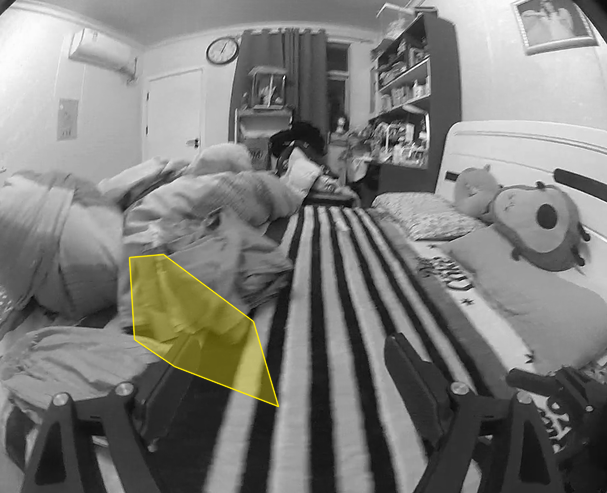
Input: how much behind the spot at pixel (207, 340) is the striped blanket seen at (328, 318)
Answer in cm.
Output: ~9.5 centimetres
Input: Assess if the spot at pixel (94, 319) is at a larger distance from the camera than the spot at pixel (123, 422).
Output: Yes
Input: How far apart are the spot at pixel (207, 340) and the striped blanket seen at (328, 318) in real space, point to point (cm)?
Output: ~23.2 centimetres
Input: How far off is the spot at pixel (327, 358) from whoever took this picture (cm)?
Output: ~37.8 centimetres
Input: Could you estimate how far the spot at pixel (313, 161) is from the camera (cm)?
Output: ~206.0 centimetres
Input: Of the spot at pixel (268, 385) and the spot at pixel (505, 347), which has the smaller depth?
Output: The spot at pixel (268, 385)
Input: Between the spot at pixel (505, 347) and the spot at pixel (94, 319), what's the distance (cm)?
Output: ~83.6 centimetres
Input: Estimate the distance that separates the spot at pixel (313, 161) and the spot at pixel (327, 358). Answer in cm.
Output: ~190.2 centimetres
